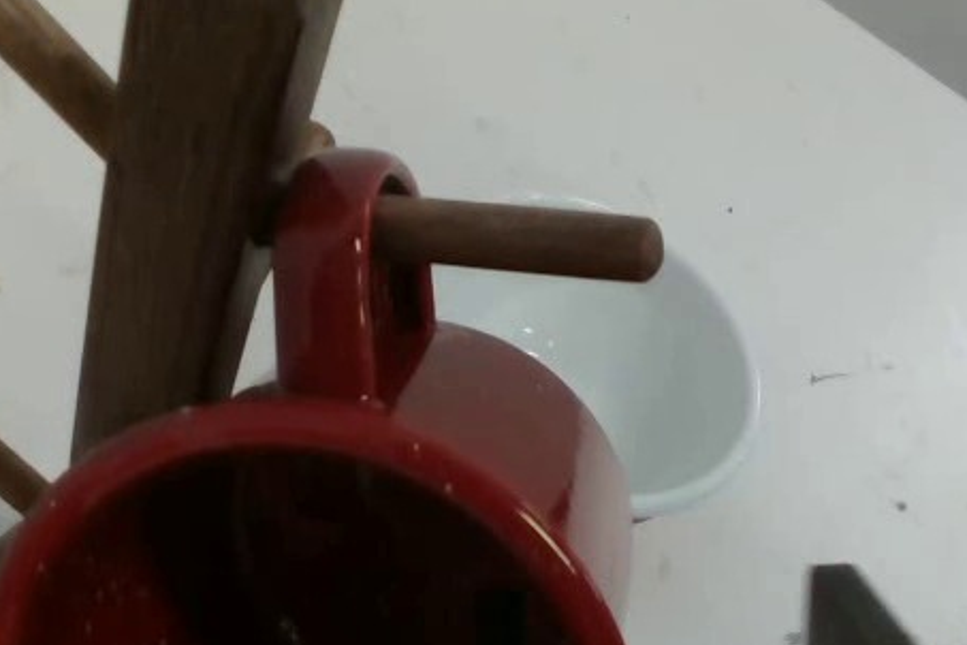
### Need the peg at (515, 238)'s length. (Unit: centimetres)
Approximately 4.1 centimetres.

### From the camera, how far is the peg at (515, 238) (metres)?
Approximately 0.181 metres.

